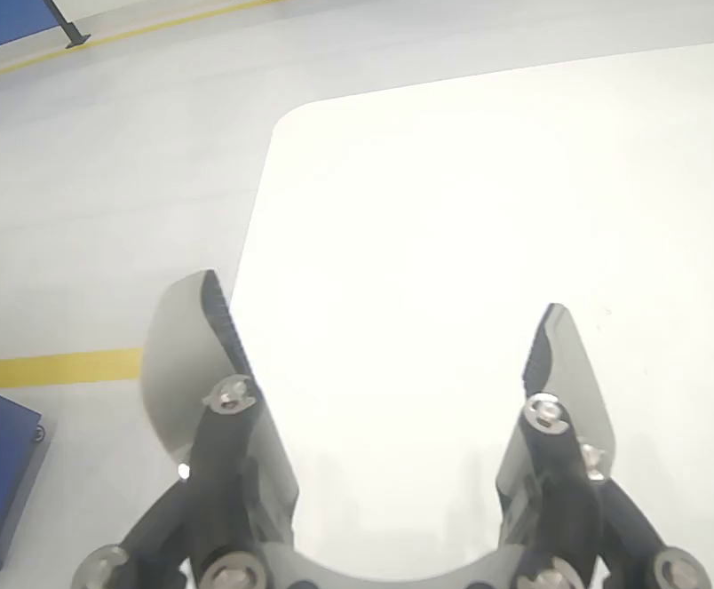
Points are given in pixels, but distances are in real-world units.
The distance of pixel x=72, y=210 from pixel x=638, y=114 is about 7ft.
Pixel x=95, y=176 sits 6ft from the camera.
Looking at pixel x=72, y=210 and pixel x=638, y=114, the one further back is pixel x=72, y=210.
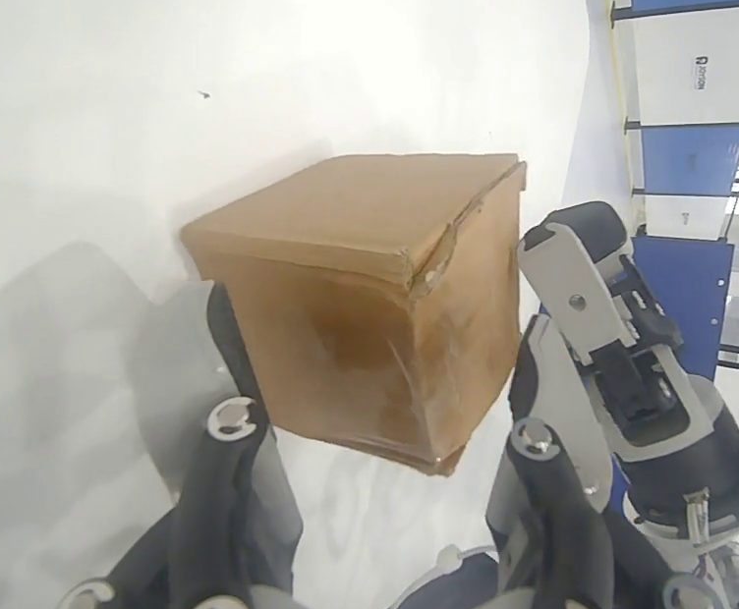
Pixel x=709, y=223 sits 17ft from the camera.
Looking at pixel x=704, y=279 and pixel x=388, y=81, the one further back is pixel x=704, y=279.
